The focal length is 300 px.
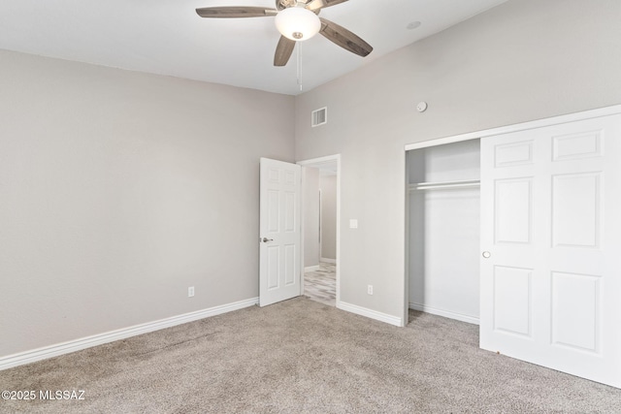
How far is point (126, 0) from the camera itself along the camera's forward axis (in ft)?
7.81

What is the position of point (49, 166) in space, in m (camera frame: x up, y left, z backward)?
(0.40, 2.57, -2.98)

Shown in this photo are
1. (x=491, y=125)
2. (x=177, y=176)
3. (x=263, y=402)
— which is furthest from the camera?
(x=177, y=176)

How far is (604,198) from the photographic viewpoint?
2.33m

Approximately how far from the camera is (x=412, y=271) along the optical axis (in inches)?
166

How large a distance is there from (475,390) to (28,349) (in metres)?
3.94

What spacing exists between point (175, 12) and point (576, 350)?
4327mm

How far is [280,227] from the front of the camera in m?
4.56

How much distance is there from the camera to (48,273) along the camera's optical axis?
9.73 ft

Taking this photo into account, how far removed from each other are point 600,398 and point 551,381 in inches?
11.0

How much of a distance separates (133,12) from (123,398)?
306 centimetres

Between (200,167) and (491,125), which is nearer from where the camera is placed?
(491,125)

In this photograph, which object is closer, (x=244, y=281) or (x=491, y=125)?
(x=491, y=125)

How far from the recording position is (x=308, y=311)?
4105 millimetres

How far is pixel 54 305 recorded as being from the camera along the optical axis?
299 centimetres

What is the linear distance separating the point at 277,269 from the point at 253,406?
247 centimetres

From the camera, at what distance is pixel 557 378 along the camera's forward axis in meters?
2.42

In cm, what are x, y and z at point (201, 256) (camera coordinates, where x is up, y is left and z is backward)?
(-64, 142, -394)

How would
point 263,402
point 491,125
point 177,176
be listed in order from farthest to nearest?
point 177,176
point 491,125
point 263,402

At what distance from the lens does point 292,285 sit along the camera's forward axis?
4.73 meters

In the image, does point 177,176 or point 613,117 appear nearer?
point 613,117

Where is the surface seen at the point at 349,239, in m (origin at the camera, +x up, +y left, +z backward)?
(-0.45, -0.53, -4.11)

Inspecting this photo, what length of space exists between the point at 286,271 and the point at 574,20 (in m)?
4.16
